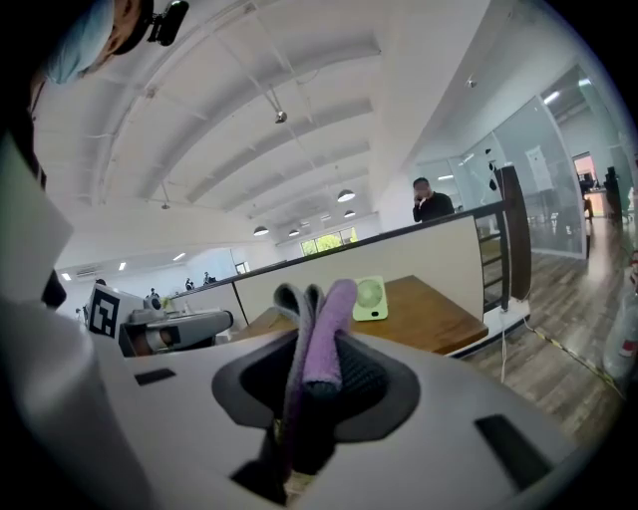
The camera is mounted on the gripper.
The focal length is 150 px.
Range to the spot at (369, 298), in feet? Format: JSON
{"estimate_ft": 1.8}
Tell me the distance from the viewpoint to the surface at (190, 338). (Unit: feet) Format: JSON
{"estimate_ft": 0.4}
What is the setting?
A large indoor office or workspace
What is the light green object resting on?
The light green object is on a brown wooden table.
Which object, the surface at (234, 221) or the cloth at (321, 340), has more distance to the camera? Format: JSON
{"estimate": "surface at (234, 221)"}
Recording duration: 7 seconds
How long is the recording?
7 seconds
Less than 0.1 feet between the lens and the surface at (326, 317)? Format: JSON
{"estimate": false}
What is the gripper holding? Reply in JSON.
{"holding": "folded purple and grey cloth"}
